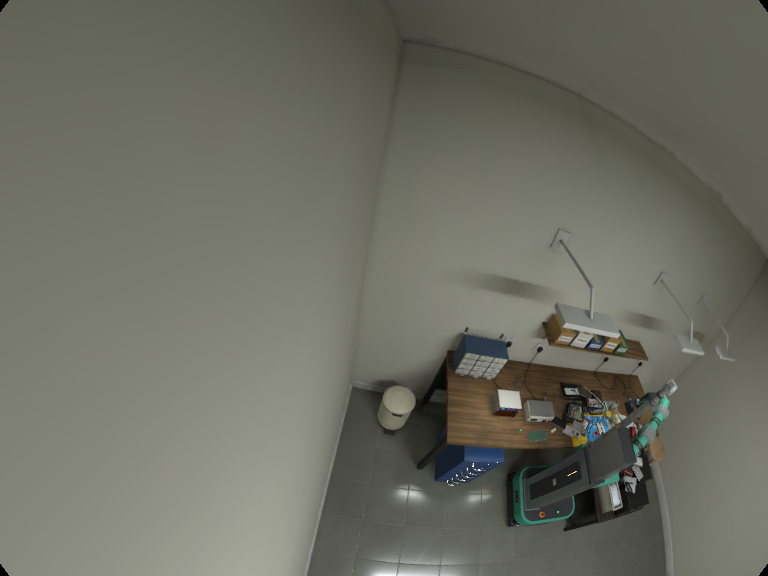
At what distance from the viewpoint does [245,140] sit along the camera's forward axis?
7.80 inches

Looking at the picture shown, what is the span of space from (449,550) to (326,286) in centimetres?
213.0

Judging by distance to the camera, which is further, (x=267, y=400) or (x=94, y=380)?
(x=267, y=400)

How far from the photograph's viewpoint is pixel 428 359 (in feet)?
6.77

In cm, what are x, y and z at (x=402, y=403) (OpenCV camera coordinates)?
(13.5, 84.6, 196.8)

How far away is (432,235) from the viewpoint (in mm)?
1434

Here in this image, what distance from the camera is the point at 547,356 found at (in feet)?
6.21

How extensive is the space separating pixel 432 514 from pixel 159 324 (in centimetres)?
228.5

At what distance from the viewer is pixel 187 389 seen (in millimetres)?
183

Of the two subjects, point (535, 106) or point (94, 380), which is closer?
point (94, 380)

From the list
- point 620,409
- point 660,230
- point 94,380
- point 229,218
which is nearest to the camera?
point 94,380

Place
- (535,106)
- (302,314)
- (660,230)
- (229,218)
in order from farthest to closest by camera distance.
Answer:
(660,230), (535,106), (302,314), (229,218)

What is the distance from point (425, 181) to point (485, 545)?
8.226 ft

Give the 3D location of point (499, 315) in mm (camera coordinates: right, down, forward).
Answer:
(734, 175, 1704)

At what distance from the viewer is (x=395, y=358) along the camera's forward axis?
2108mm

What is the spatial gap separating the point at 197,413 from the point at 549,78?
1427 mm

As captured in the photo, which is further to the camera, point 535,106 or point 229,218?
point 535,106

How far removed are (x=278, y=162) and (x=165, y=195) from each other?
0.537 ft

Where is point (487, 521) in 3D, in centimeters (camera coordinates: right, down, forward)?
(80.3, 181.1, 158.4)

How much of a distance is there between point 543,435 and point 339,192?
1.84 metres

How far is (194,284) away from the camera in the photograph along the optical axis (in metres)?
0.18

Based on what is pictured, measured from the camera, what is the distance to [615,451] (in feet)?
3.15

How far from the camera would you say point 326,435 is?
123.1 cm
